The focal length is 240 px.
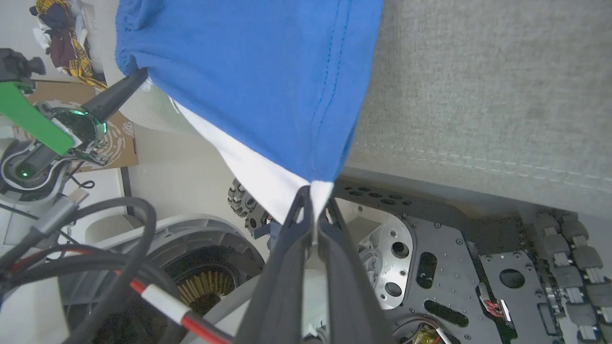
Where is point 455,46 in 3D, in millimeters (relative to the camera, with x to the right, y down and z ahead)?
(65, -53, 99)

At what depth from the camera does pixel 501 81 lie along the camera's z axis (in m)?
0.09

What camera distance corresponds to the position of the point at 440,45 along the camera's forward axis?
0.10 metres

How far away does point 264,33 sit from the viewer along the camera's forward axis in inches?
6.51

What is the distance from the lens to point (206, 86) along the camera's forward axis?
0.21 metres

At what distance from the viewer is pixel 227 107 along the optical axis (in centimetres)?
19.5

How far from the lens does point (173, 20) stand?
0.745 feet

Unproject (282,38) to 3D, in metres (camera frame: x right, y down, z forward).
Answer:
(-0.015, -0.087, 0.155)

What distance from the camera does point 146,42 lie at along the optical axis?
244mm

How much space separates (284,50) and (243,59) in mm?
46

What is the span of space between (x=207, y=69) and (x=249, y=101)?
6.2 cm

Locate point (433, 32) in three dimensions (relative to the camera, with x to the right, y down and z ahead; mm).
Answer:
(56, -60, 101)

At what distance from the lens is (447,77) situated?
0.339ft

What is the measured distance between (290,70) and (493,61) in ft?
0.35

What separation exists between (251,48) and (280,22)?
0.03m

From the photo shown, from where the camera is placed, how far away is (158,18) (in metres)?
0.24
